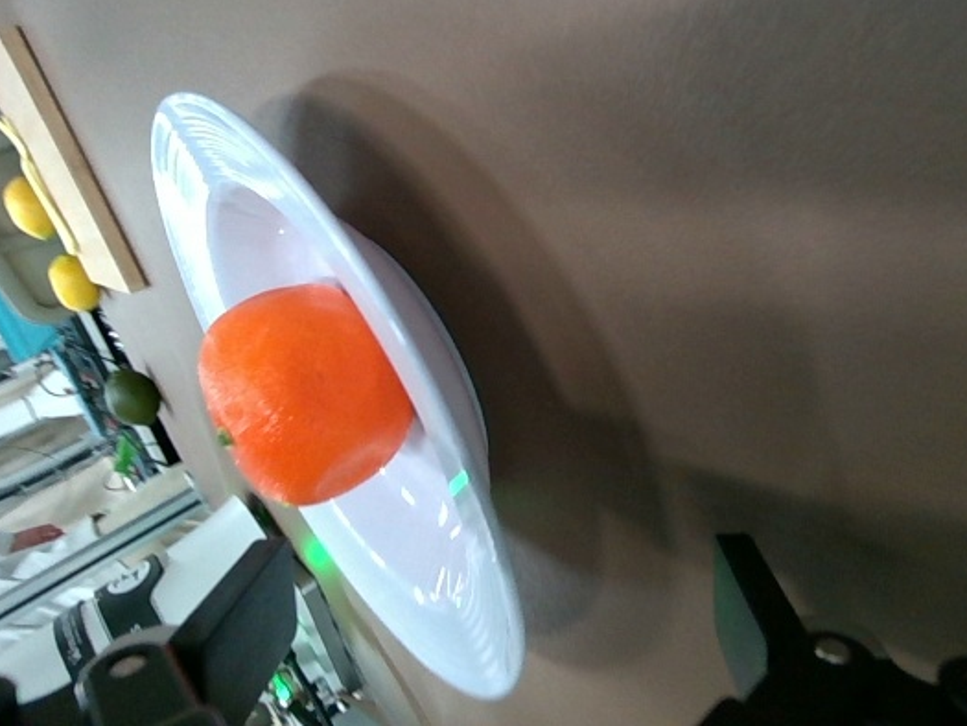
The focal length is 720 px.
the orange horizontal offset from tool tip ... 6.0 centimeters to the left.
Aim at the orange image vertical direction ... Up.
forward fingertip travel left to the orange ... 4.7 centimeters.
